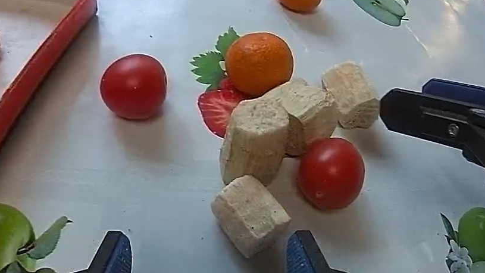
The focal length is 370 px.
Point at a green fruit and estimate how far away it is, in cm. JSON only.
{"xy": [479, 227], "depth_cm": 17.3}
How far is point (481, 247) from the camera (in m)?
0.17
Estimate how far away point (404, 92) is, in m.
0.14
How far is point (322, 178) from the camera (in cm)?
15.3
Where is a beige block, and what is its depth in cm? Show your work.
Position in the image: (250, 217)
Edges: (226, 186), (271, 243)
Apparent size = sqrt((271 - 226)^2 + (243 - 186)^2) = 73 px
Real size: about 2.9 cm
Distance = focal length * real size / apparent size = 370 * 2.9 / 73 = 14.7 cm
